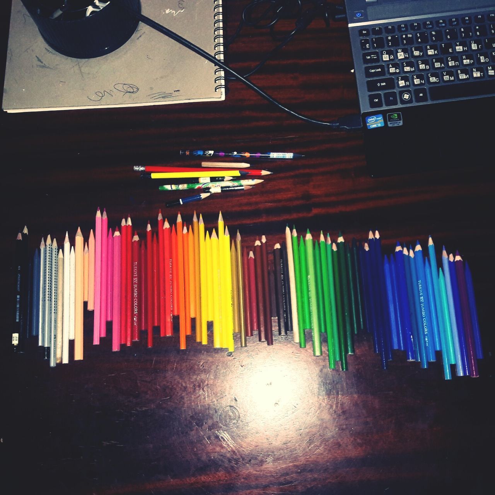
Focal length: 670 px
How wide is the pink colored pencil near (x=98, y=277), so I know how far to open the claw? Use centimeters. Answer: 0.8 cm
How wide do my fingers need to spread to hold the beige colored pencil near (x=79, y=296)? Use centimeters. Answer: 1.0 cm
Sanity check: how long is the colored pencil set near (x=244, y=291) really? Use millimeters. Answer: 580 mm
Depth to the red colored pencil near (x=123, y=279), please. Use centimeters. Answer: 86.3 cm
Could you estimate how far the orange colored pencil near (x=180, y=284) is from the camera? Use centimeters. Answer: 86.1 cm
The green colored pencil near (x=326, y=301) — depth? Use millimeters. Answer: 851 mm
